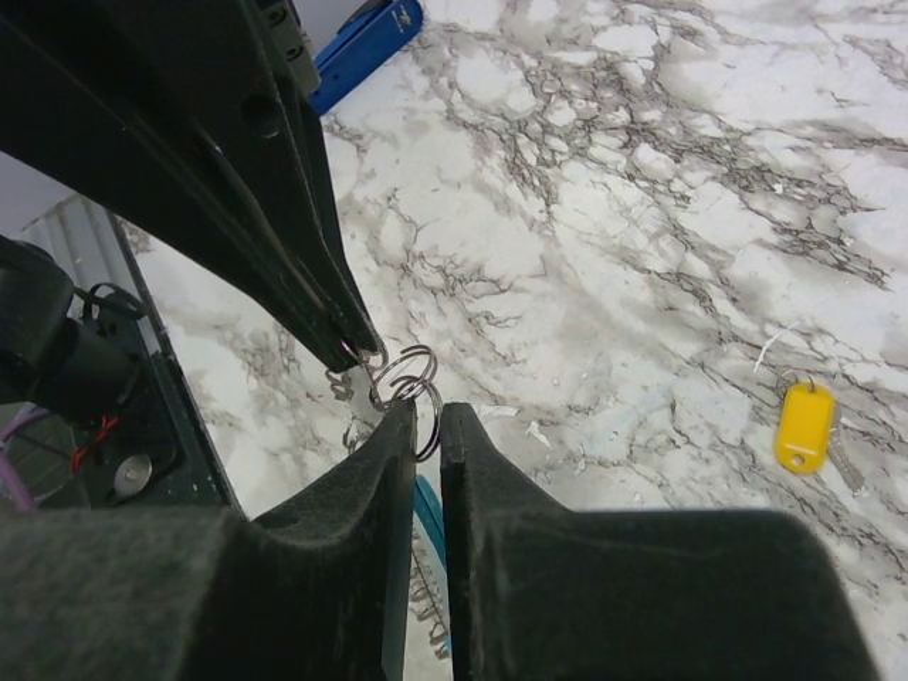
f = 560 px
> In the real world, how long is the small yellow key? No need to be exact.
47 mm
> Distance, the small yellow key seen at column 809, row 412 to the marble seen at column 600, row 195? No need to be exact.
195 mm
> Tell me the distance between the camera and the marble. No need to be exact.
394 mm
> So how far away from us is the small yellow key in this picture? No need to be exact.
281 mm
